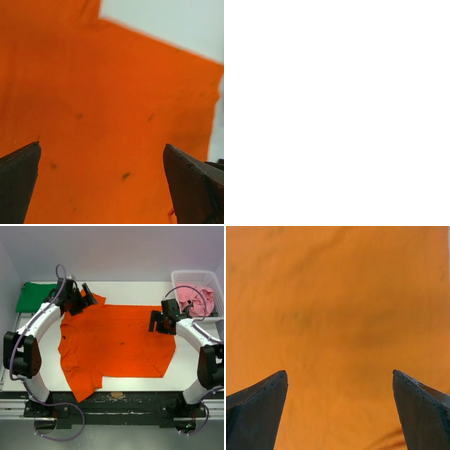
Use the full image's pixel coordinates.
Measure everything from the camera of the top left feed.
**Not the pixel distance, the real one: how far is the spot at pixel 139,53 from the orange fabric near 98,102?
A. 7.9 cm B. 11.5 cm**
B

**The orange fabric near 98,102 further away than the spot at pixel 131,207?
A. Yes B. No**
B

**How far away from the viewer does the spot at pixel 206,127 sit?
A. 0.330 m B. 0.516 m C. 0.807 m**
B

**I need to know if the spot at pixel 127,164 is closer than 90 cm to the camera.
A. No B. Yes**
B

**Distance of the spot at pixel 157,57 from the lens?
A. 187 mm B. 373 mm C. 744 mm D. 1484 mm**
B

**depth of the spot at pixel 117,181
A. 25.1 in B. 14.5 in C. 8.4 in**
B

